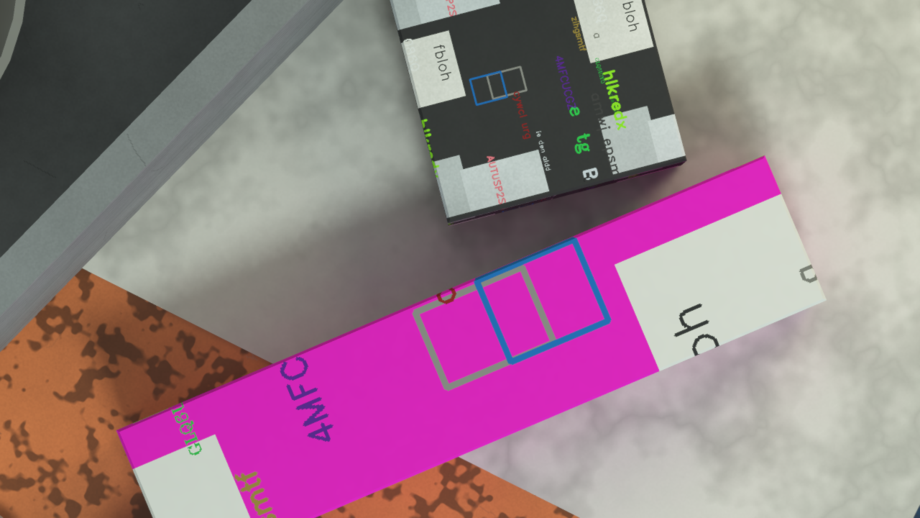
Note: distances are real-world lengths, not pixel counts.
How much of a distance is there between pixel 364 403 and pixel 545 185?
8.4cm

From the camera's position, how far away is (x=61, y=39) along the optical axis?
3.404 ft

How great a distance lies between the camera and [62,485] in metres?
1.038

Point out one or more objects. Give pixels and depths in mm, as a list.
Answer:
- box [482,357]: 1002 mm

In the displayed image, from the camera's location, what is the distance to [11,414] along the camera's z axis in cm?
103.8

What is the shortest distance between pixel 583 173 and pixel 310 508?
5.01 inches

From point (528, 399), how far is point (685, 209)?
0.237 feet

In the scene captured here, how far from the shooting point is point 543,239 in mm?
1039

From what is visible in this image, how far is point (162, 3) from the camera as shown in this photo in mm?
1038

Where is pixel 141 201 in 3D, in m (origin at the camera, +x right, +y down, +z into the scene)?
(-0.095, -0.017, 1.027)

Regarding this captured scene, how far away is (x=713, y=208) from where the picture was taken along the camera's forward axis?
1003 millimetres

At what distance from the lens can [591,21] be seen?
101.2 centimetres

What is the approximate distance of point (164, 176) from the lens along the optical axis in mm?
1023

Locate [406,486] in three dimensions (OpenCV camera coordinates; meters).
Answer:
(-0.016, 0.069, 1.038)

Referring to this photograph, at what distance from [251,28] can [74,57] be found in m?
0.093
